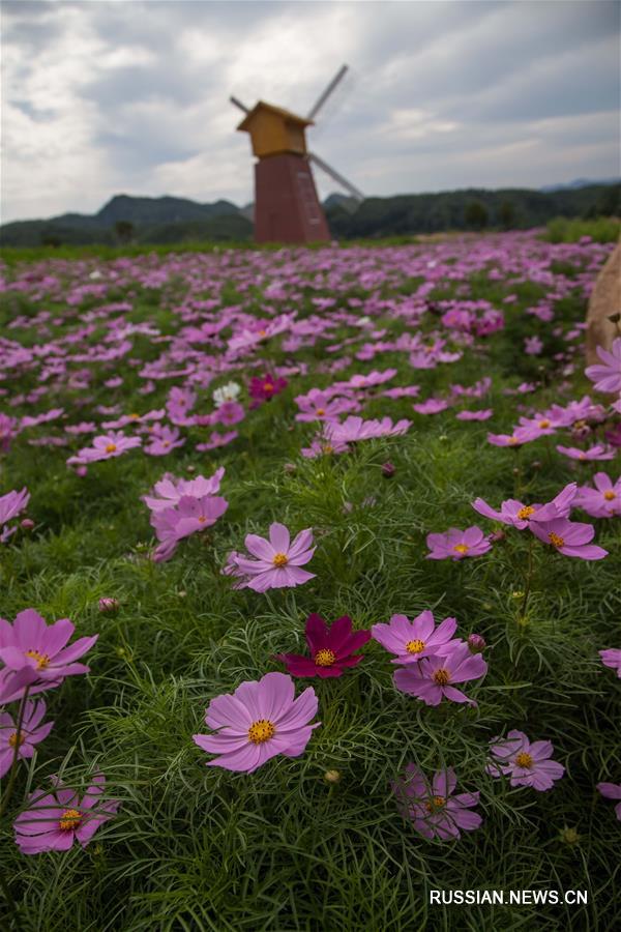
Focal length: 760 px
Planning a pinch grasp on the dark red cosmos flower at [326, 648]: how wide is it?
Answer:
67 mm.
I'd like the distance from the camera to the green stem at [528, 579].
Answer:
592 mm.
